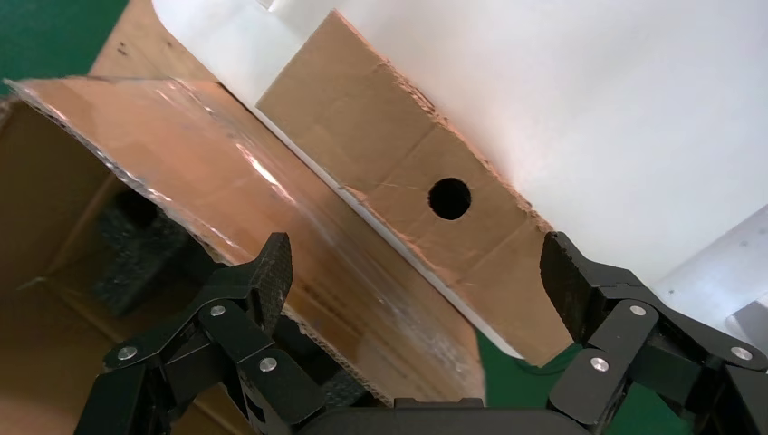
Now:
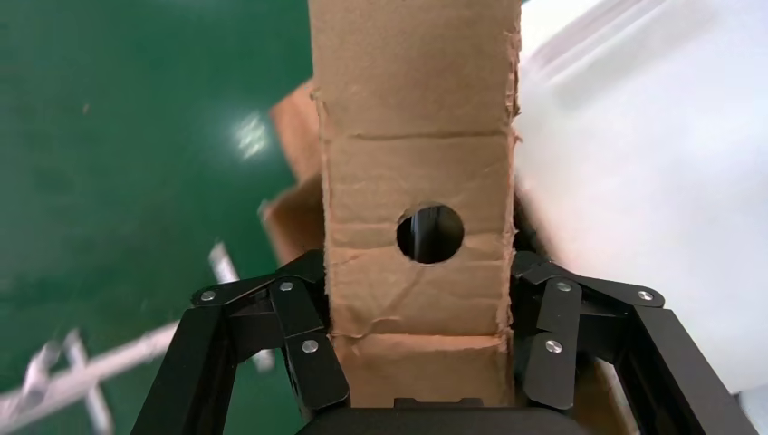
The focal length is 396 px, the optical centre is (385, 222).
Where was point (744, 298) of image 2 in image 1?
[600, 209]
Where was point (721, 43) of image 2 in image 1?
out of view
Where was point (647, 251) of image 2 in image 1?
hidden
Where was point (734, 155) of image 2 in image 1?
[536, 41]
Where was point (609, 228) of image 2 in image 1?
hidden
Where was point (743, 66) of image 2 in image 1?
out of view
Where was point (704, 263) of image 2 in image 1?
[547, 184]
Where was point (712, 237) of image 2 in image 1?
[546, 152]
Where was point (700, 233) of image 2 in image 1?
[531, 151]
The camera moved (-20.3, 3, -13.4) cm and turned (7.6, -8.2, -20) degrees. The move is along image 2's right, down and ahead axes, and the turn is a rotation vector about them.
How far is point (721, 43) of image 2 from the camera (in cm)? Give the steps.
In image 1: out of view, so can't triangulate
Depth ≈ 47.0 cm
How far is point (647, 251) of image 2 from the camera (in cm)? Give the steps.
In image 1: hidden, so can't triangulate
Depth ≈ 53.7 cm
